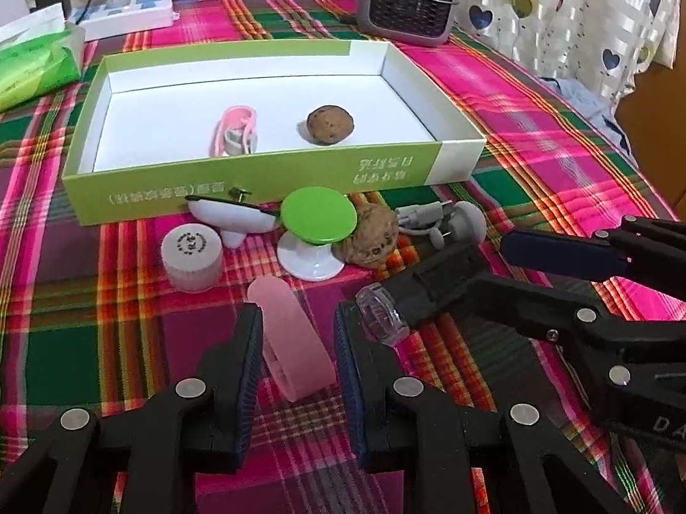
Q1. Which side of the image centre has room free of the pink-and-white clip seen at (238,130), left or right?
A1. Right

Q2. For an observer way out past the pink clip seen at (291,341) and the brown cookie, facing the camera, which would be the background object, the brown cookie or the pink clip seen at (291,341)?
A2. The pink clip

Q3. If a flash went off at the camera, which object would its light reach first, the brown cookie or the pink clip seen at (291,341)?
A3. The pink clip

